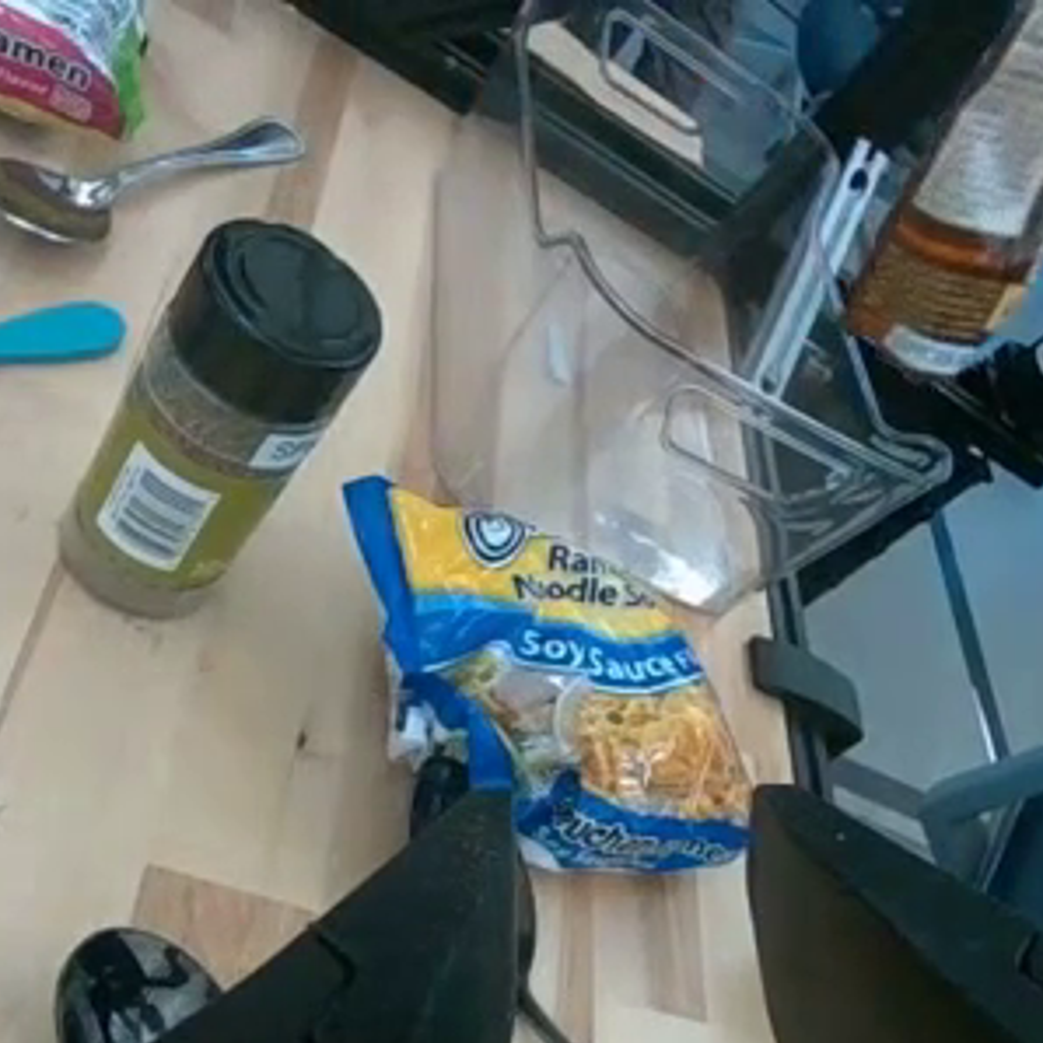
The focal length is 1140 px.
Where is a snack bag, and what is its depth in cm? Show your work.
Position in the image: (544, 659)
Opposite edges: (386, 480), (704, 862)
Size in the image = √((704 - 386)² + (862 - 480)²) = 497 px
Actual size ≈ 15.2 cm
Distance = focal length × actual size / size in the image = 1140 × 15.2 / 497 = 34.9 cm
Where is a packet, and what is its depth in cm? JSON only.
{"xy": [43, 54], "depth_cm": 36.2}
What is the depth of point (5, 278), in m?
0.349
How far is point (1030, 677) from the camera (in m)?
2.604
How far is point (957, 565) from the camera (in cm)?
271.0
